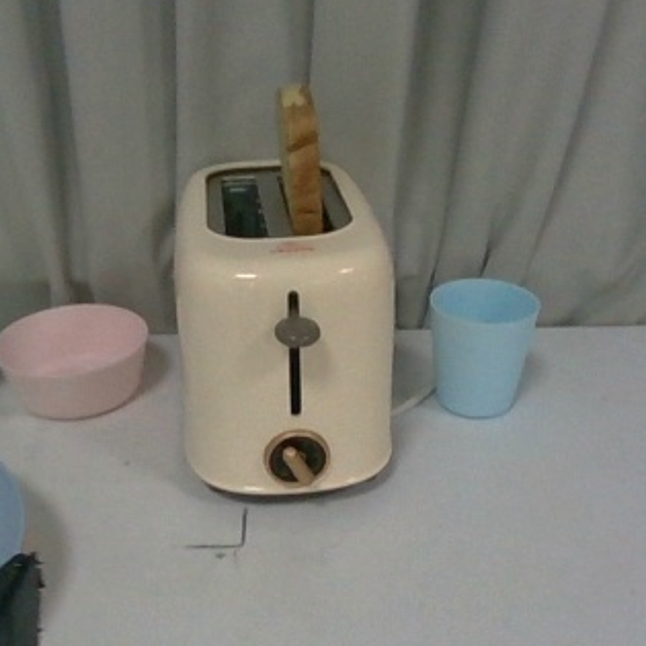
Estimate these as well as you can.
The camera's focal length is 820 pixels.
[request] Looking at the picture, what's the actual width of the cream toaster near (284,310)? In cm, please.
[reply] Side to side, the width of the cream toaster near (284,310) is about 12.4 cm.
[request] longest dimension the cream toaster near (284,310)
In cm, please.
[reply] Physically, the cream toaster near (284,310) is about 20.8 cm in length.
